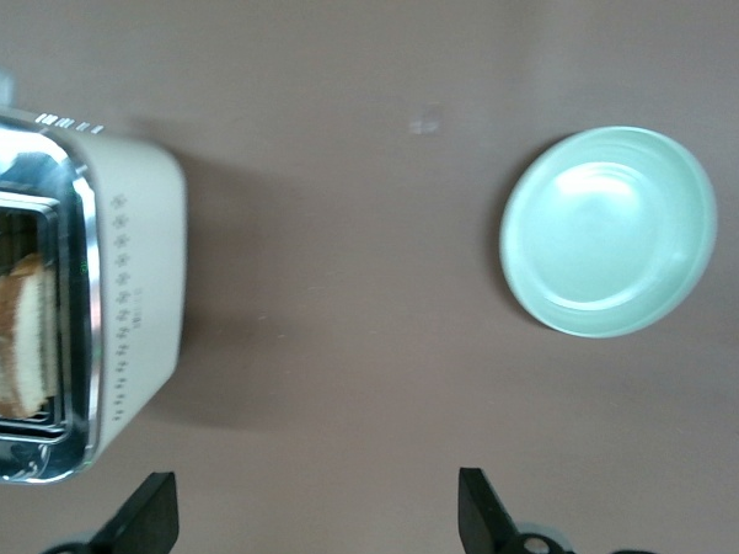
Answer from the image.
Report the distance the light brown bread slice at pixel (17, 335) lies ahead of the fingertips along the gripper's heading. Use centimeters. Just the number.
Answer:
11
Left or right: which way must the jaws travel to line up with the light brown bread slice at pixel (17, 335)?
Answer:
left
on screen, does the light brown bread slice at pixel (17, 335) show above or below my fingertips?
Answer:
above
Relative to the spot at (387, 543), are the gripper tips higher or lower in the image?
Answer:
higher
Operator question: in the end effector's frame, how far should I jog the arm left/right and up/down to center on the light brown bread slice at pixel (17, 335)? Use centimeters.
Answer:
18 left, 3 up
